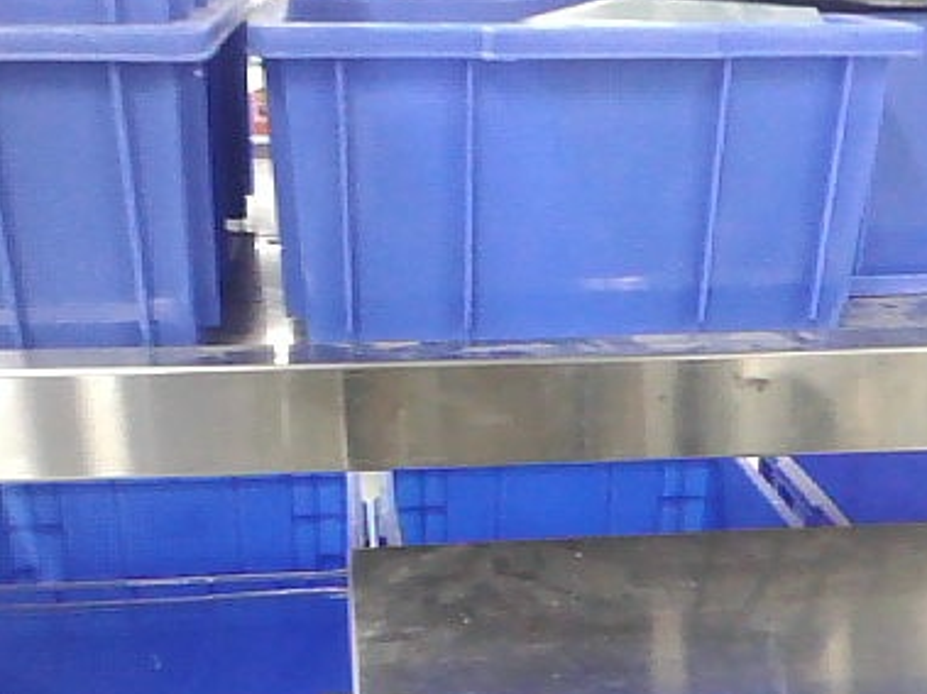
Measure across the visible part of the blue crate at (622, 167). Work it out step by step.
True span ≈ 31.8 cm
Edge pixels: (275, 167), (869, 167)
Span in pixels = 869 - 275 = 594 px
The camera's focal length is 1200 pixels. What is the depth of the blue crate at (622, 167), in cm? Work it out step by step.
Depth = focal length × true span / span in pixels = 1200 × 31.8 / 594 = 64.2 cm
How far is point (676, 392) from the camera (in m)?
0.621
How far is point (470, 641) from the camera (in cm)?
56.0
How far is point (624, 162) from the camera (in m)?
0.639
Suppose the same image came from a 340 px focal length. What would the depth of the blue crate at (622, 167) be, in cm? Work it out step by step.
Depth = focal length × true span / span in pixels = 340 × 31.8 / 594 = 18.2 cm
